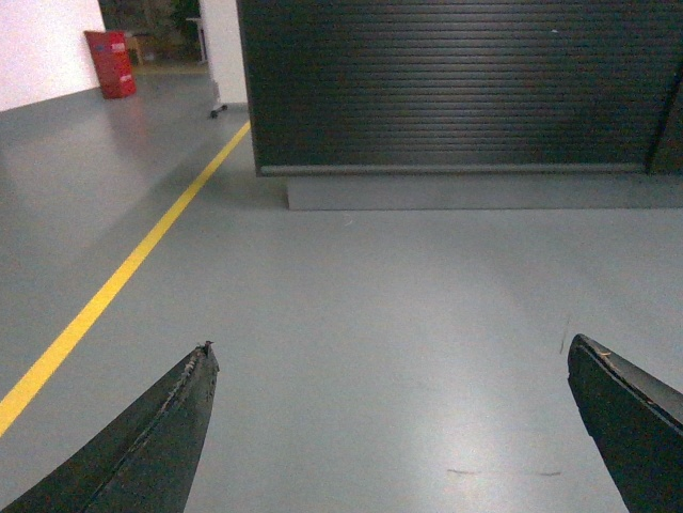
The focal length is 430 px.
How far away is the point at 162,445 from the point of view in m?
0.077

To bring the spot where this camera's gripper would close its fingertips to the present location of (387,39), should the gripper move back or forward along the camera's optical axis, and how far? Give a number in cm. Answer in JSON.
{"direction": "forward", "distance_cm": 114.1}

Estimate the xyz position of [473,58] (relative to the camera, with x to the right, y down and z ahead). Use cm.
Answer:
(36.1, -61.5, 127.0)

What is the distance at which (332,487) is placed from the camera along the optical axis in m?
0.700

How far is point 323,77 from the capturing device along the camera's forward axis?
129.2 cm

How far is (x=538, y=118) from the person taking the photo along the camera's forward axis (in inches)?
53.32

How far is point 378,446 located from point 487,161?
3.340 ft

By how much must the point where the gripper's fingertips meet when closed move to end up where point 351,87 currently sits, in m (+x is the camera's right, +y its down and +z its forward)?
(-0.008, -0.565, 1.204)

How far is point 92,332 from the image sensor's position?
1.063 metres

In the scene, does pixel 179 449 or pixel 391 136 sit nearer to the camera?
pixel 179 449

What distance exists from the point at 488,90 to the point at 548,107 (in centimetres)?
20.2

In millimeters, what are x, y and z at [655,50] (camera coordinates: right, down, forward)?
(900, -635, 1266)

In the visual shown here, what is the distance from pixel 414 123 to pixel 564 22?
1.627 feet

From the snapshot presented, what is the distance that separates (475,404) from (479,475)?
15.5cm

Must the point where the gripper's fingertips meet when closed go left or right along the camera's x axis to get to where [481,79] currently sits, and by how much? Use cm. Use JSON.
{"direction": "right", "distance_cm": 38.7}

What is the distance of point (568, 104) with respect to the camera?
133.8 cm

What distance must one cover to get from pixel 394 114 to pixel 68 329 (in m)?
1.089

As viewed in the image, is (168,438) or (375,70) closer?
(168,438)

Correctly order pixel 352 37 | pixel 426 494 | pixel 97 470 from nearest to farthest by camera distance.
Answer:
pixel 97 470 → pixel 426 494 → pixel 352 37

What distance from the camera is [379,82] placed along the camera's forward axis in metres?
1.300

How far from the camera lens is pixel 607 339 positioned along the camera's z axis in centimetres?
102.1

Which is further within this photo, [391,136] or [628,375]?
[391,136]

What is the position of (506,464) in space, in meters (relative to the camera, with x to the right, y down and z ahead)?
(0.267, 0.343, 0.737)

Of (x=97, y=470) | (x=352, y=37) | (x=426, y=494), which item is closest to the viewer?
(x=97, y=470)

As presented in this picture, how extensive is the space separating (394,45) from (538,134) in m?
0.539

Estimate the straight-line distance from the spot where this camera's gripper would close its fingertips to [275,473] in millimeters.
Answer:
718

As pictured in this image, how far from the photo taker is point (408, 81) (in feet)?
4.263
